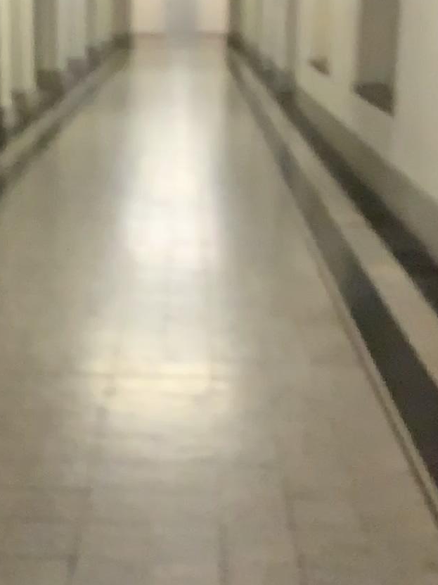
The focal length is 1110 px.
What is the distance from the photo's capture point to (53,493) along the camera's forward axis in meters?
3.32

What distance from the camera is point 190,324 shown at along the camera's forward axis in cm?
484

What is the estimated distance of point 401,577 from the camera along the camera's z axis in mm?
2956

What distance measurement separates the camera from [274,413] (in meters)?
3.97

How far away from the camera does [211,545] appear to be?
305 cm

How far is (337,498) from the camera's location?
3.36 metres
